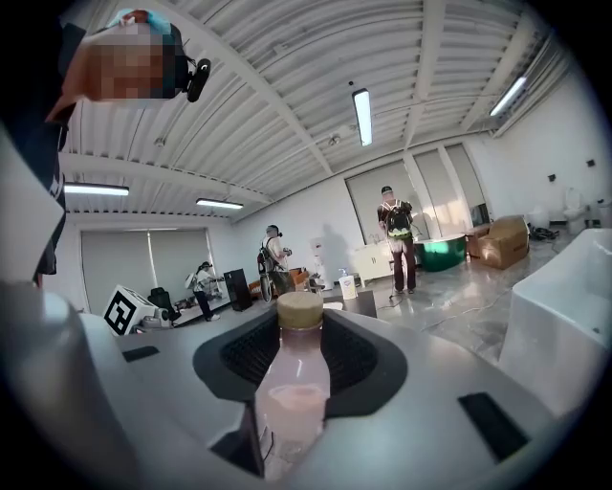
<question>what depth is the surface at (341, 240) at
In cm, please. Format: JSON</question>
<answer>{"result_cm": 353.0}</answer>
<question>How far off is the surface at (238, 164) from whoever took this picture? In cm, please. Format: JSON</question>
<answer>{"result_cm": 225.7}</answer>
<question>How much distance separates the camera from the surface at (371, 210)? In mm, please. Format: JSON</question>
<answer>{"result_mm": 3297}</answer>
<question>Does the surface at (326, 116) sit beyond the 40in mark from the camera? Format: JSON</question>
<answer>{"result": true}</answer>
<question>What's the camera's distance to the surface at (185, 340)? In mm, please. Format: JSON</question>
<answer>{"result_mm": 1980}</answer>
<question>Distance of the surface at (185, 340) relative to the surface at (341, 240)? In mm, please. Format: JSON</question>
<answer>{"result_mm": 4102}</answer>
